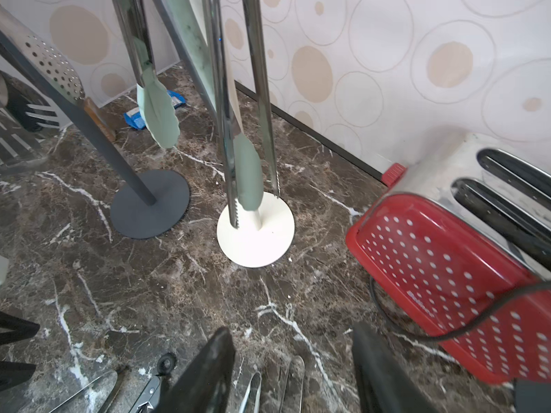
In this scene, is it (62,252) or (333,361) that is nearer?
(333,361)

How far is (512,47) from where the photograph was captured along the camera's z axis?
0.253m

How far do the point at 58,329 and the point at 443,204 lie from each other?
534 mm

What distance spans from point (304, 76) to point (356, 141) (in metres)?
0.173

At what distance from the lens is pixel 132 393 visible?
323 millimetres

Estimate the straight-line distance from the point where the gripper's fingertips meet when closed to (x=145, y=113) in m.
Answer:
0.230

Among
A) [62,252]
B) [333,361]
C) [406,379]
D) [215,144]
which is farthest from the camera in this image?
[215,144]

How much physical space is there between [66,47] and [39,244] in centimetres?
40.3

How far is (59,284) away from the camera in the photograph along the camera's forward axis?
1.283 feet

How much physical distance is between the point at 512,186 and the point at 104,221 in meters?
0.600

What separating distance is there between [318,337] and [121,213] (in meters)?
0.395

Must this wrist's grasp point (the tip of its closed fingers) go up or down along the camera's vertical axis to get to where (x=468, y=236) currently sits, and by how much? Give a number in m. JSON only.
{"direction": "up", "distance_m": 0.023}

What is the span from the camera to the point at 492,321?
0.737ft

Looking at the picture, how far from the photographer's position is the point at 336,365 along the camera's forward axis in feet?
1.068

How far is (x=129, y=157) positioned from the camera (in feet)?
1.662

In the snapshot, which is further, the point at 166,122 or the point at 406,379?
the point at 166,122

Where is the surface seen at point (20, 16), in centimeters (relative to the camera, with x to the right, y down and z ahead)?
(-47.6, -33.2, 46.8)

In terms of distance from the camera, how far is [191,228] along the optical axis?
16.92 inches

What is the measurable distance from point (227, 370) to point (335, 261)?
1.087 feet

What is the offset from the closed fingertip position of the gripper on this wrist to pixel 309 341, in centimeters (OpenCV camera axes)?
(4.3, 13.7, 24.6)

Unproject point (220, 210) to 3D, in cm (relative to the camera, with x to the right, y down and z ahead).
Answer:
(-10.1, 0.6, 44.5)

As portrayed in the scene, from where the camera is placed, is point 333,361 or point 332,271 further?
point 332,271

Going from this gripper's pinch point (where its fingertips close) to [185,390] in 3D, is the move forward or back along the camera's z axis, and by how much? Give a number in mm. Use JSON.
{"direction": "back", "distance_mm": 31}

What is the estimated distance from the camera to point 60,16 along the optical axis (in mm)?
504

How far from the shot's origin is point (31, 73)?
8.82 inches

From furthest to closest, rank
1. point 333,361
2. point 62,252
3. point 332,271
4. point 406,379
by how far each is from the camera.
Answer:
point 62,252
point 332,271
point 333,361
point 406,379

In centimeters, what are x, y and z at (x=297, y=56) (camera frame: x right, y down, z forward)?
(4.6, -28.8, 47.3)
